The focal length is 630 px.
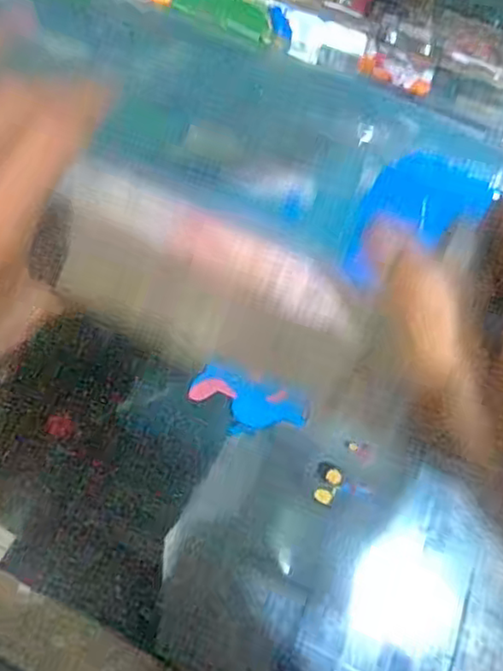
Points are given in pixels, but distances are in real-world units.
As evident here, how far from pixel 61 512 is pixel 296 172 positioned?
310 mm

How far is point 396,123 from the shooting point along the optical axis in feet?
1.62

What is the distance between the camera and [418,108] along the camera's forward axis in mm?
530

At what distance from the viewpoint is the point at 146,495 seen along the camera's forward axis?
0.51m

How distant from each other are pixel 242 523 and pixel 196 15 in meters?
0.45

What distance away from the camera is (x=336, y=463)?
494mm

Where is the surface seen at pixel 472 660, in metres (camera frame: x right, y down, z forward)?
(0.141, 0.204, 0.465)

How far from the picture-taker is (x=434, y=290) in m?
0.19

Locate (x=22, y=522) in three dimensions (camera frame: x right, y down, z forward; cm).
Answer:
(-17.0, 13.3, 48.6)

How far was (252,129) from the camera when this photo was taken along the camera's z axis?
1.356 ft

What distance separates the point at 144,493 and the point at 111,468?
32mm

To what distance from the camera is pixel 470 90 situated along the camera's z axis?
1.796 ft

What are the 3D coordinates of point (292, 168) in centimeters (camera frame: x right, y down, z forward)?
(2.5, -10.5, 38.2)

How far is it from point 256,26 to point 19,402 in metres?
0.40

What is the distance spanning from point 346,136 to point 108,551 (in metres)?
0.36

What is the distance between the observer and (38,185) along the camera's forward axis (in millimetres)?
204

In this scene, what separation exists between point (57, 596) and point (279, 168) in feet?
1.14

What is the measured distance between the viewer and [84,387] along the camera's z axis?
49.3 centimetres
